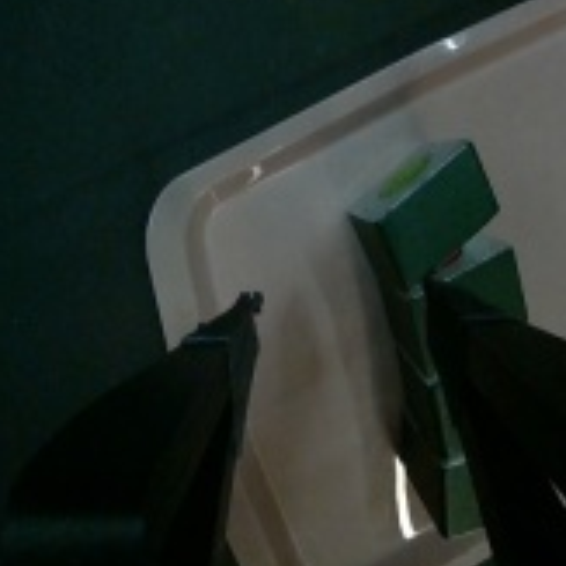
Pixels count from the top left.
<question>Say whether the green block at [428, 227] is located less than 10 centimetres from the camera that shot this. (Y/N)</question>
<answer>N</answer>
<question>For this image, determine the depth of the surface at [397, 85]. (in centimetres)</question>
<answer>About 19.4 centimetres from the camera.</answer>
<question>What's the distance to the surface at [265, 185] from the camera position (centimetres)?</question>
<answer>It's about 19.8 centimetres away.</answer>
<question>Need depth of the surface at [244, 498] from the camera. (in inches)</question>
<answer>It's roughly 8.3 inches from the lens.</answer>
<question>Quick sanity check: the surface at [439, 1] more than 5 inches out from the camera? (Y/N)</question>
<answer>Y</answer>
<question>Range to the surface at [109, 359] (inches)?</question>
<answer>Roughly 8.0 inches.</answer>
